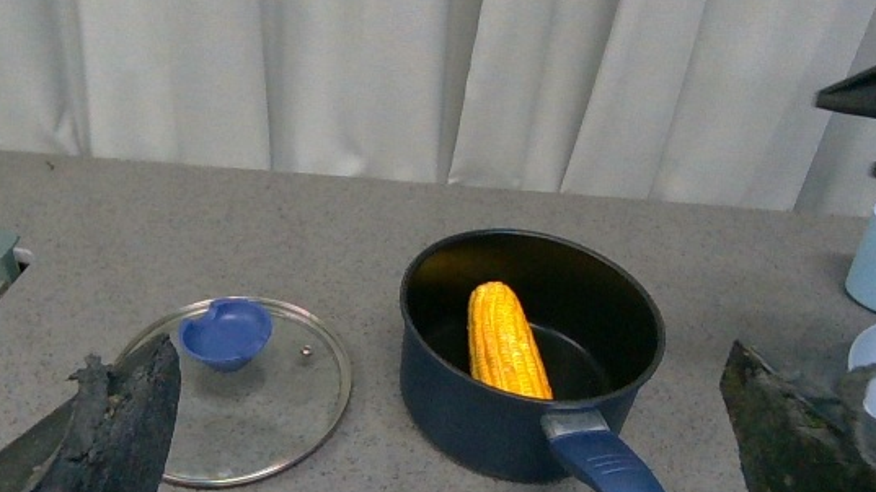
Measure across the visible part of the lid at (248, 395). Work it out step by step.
True size: about 12.4 cm
Endpoints: (216, 300), (274, 473)
Size in the image = sqrt((274 - 216)^2 + (473 - 300)^2) = 182 px
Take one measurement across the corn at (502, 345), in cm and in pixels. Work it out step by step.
True size: about 4.4 cm
Endpoints: (470, 356), (532, 336)
Size in the image = sqrt((532 - 470)^2 + (356 - 336)^2) = 65 px
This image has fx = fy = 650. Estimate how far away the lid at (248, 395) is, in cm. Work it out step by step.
Distance from the camera = focal length * true size / size in the image = 650 * 12.4 / 182 = 44.3 cm
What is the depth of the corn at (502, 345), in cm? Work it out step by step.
Distance from the camera = focal length * true size / size in the image = 650 * 4.4 / 65 = 44.0 cm
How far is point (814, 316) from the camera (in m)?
0.573
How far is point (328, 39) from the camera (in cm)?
64.7
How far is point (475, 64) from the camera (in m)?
0.625
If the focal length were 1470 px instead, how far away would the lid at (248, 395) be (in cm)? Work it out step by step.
Distance from the camera = focal length * true size / size in the image = 1470 * 12.4 / 182 = 100.2 cm
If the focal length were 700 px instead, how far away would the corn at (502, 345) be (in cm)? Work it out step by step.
Distance from the camera = focal length * true size / size in the image = 700 * 4.4 / 65 = 47.4 cm
